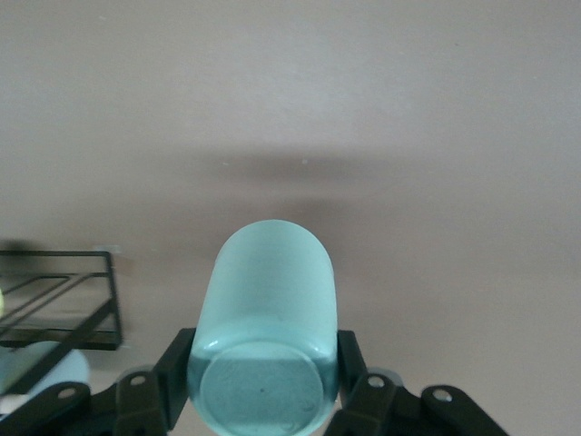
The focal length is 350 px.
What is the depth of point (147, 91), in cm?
37.4
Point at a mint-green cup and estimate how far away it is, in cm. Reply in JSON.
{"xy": [263, 365], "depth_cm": 12.2}
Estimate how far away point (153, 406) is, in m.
0.096
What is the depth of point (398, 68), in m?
0.365
